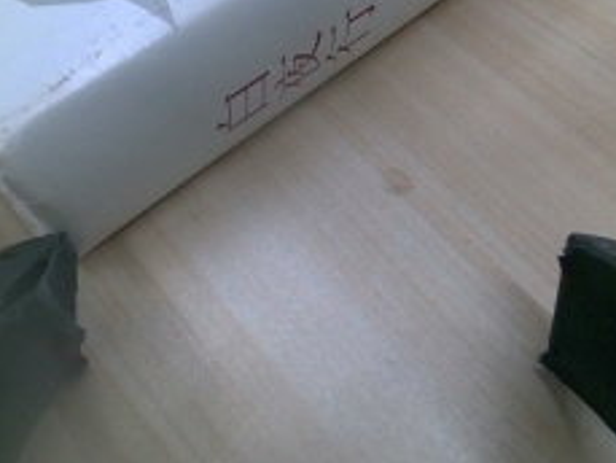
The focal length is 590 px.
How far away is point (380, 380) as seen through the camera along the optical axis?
100 mm

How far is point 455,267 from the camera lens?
11.2 centimetres

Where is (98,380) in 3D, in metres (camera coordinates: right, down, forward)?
(-0.036, 0.025, 0.097)

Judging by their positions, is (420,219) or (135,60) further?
(420,219)

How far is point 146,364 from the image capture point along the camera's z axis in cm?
9.9

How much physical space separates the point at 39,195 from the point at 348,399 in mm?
59

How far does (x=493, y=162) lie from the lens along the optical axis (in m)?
0.124

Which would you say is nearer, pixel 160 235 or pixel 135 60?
pixel 135 60

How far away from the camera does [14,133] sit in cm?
7.3

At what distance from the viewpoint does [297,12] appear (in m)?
0.098

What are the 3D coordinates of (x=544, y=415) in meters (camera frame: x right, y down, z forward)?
(0.039, 0.031, 0.100)

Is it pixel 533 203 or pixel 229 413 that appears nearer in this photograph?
pixel 229 413

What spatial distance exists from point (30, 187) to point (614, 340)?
3.23 inches

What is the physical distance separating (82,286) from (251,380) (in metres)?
0.036

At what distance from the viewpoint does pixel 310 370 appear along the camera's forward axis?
3.96 inches

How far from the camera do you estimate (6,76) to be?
0.076 meters

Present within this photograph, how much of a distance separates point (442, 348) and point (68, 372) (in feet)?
0.210

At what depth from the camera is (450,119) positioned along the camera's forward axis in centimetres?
12.9

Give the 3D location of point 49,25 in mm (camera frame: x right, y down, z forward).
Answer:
(-37, -29, 80)

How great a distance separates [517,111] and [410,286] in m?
0.050

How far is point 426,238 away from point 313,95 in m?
0.041
